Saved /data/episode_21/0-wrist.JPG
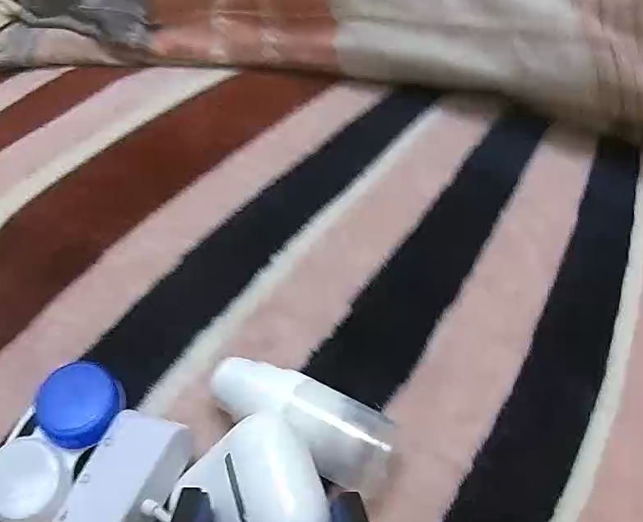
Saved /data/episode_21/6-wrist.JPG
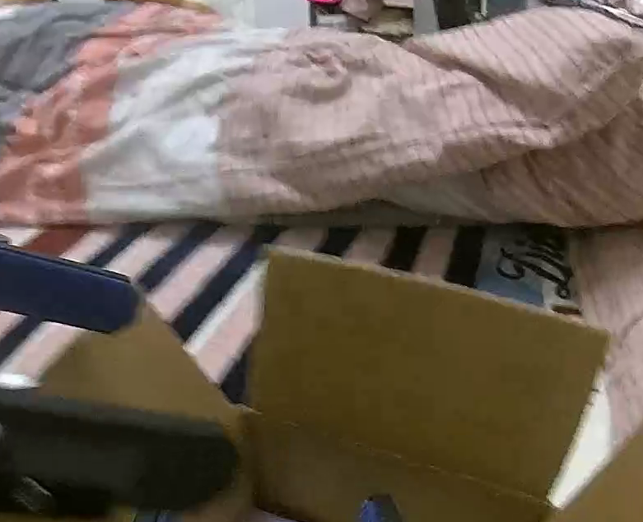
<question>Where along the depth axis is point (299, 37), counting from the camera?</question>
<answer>0.683 metres</answer>
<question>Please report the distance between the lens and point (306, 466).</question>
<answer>0.203 metres</answer>
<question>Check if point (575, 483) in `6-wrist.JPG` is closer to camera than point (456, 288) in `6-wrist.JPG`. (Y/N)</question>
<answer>N</answer>
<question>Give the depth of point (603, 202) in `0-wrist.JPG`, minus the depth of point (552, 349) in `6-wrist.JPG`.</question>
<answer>0.093 metres</answer>
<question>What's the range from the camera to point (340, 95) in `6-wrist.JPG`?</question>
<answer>0.481 metres</answer>
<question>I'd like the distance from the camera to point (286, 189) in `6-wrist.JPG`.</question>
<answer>0.483 metres</answer>
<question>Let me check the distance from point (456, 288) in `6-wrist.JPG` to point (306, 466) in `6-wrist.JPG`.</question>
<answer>0.100 metres</answer>
